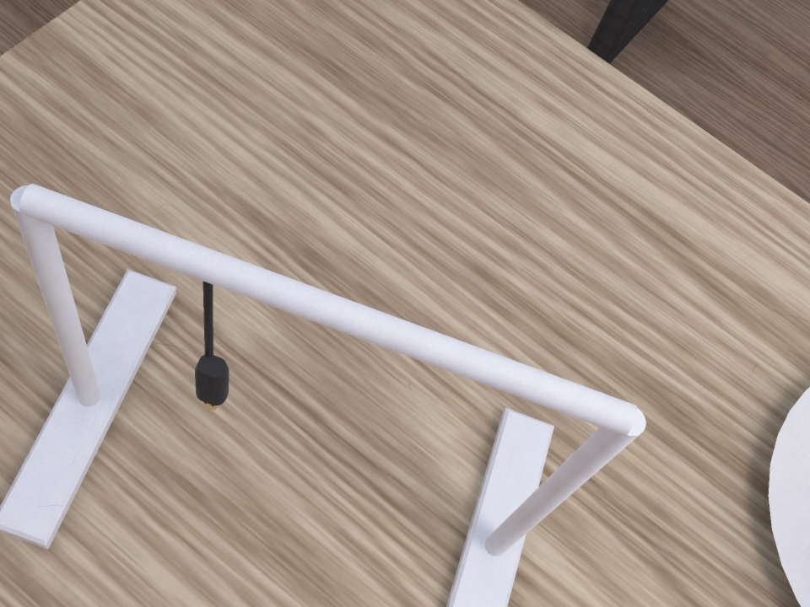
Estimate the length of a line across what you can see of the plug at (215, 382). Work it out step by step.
True size ~ 1.4 cm
Edges: (196, 382), (228, 382)
Apparent size = 228 - 196 = 32 px
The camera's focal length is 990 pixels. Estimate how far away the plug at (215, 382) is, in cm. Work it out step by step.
Distance = focal length * true size / apparent size = 990 * 1.4 / 32 = 43.3 cm
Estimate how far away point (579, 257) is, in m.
0.646
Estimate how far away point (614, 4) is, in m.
1.775
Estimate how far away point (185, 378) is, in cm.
56.4
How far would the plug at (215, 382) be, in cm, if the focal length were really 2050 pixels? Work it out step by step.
Distance = focal length * true size / apparent size = 2050 * 1.4 / 32 = 89.7 cm
